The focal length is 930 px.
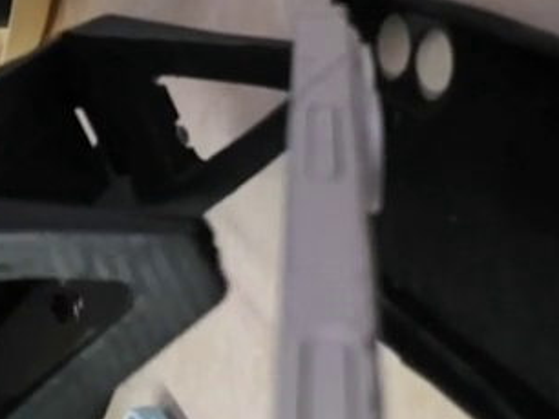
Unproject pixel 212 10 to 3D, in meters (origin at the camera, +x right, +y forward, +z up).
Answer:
(-0.023, 0.318, 0.069)

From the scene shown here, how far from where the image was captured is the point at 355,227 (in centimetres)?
7.9

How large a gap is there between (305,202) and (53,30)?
458mm

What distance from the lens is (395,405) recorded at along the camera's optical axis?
0.745ft

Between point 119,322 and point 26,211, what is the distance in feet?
0.08

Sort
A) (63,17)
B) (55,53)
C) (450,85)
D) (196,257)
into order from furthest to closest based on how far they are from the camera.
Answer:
1. (63,17)
2. (55,53)
3. (450,85)
4. (196,257)

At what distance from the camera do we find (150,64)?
0.25 meters

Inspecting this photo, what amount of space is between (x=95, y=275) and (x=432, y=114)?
0.293ft

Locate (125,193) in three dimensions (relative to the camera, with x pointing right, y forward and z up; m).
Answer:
(-0.046, 0.274, 0.005)

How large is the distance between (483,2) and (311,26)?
3.23 inches

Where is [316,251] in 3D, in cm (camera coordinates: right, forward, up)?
(0.3, 7.6, -0.3)

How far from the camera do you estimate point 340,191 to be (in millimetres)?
85

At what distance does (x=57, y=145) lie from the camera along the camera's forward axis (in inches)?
10.03

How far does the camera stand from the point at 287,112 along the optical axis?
9.69 inches

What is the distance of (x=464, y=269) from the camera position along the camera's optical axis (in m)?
0.20

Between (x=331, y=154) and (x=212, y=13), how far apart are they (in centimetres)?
23.7

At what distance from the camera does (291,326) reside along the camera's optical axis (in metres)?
0.07

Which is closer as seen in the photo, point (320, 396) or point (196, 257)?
point (320, 396)

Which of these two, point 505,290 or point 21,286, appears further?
point 21,286

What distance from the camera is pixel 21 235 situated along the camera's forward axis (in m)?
0.15

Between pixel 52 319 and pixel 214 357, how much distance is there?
0.11 meters

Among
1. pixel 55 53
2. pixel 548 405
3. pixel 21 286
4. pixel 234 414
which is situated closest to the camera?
pixel 548 405

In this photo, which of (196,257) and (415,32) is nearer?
(196,257)
